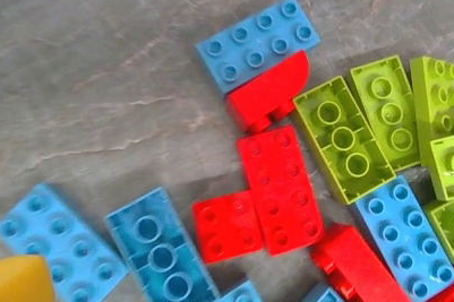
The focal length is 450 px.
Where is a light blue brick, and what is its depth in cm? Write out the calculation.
Location: (42, 227)
Edges: (17, 203), (107, 293)
Span in pixels = √((107 - 17)² + (293 - 203)²) = 127 px
True span ≈ 6.3 cm
Depth = focal length × true span / span in pixels = 450 × 6.3 / 127 = 22.3 cm
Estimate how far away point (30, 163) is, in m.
0.242
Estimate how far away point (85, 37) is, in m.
0.258
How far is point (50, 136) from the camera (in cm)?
24.6
